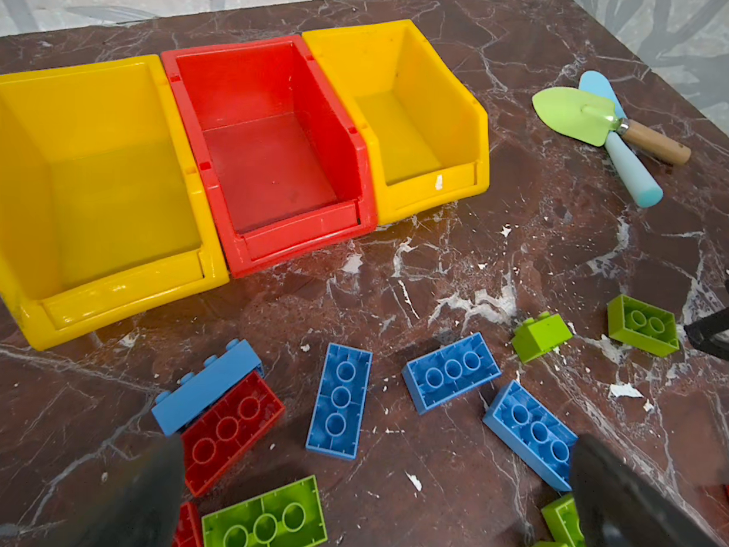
**Nudging the green brick seen at (544, 333) so it sits further from the image's vertical centre line means moving it which way, left or right?
A: right B: left**
A: right

**Should a rope on the yellow bin seen at (97, 242) be pulled rightwards to centre it in the frame?
A: no B: yes**
B: yes

